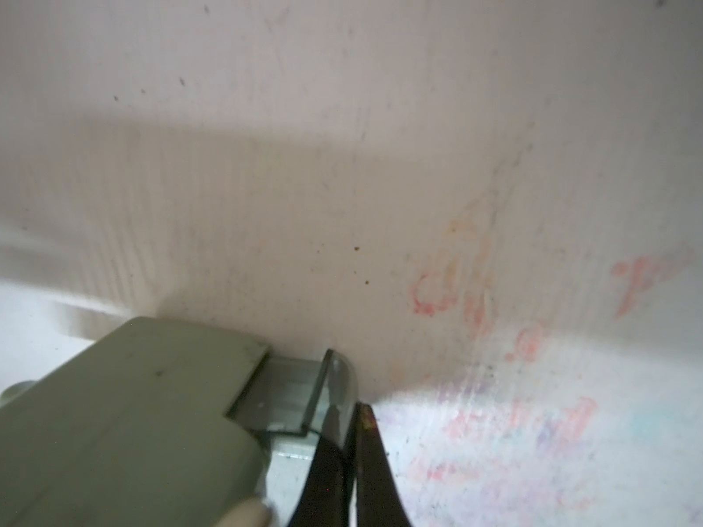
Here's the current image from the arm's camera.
**Question:** farther from camera: the spot at 390,384 or the spot at 538,104?
A. the spot at 538,104
B. the spot at 390,384
**Answer:** B.

**Question:** What's the z-distance of the spot at 302,323 from the camera?
A. 93 millimetres
B. 182 millimetres
**Answer:** A.

**Question:** What is the distance between the camera and the spot at 659,168?
A. 242 millimetres
B. 461 millimetres
C. 127 millimetres
D. 67 millimetres
**Answer:** D.

